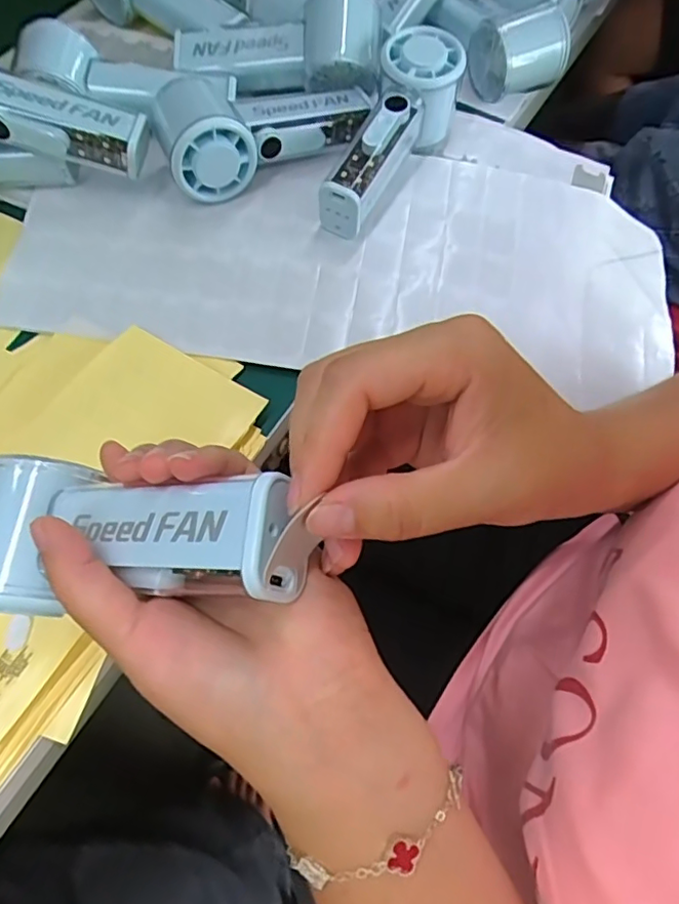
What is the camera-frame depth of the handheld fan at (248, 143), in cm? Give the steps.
Edges: (150, 113), (357, 129)
Real span across the view ≈ 14.7 cm
Span in the image = √((357 − 150)² + (129 − 113)²) = 208 px
Focal length ≈ 580 px
Depth = focal length × real span / span in the image = 580 × 14.7 / 208 = 41.0 cm
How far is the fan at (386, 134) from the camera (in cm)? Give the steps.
Edges: (440, 28), (348, 239)
Real span across the view ≈ 15.8 cm
Span in the image = √((440 − 348)² + (239 − 28)²) = 230 px
Depth = focal length × real span / span in the image = 580 × 15.8 / 230 = 39.8 cm
